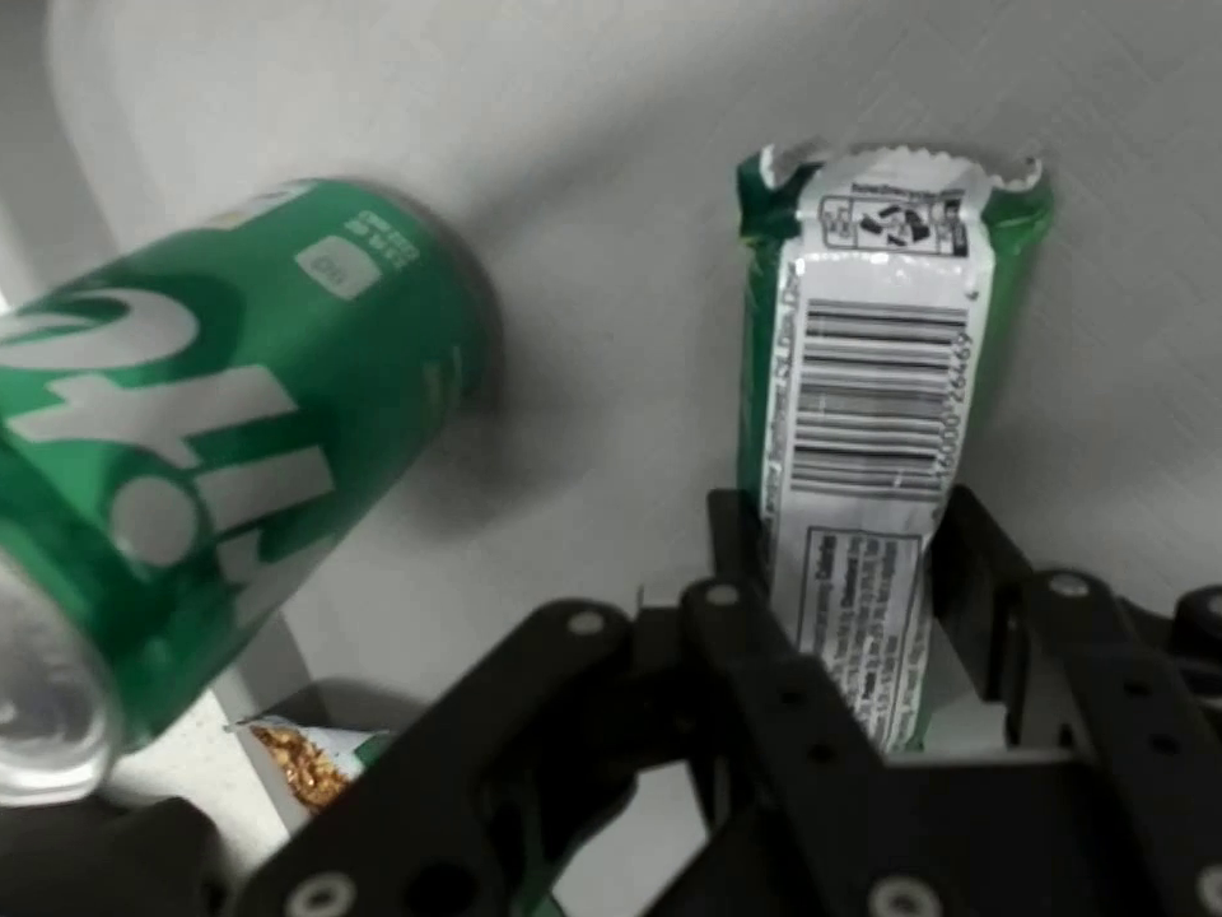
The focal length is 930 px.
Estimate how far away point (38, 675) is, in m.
0.11
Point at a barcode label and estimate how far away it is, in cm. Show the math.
Position in the image: (882, 371)
Edge pixels: (796, 395), (964, 405)
Size in the image = √((964 - 796)² + (405 - 395)²) = 168 px
Physical size ≈ 2.6 cm
Distance = focal length · physical size / size in the image = 930 · 2.6 / 168 = 14.4 cm
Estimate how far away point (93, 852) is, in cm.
30.1
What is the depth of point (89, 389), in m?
0.11
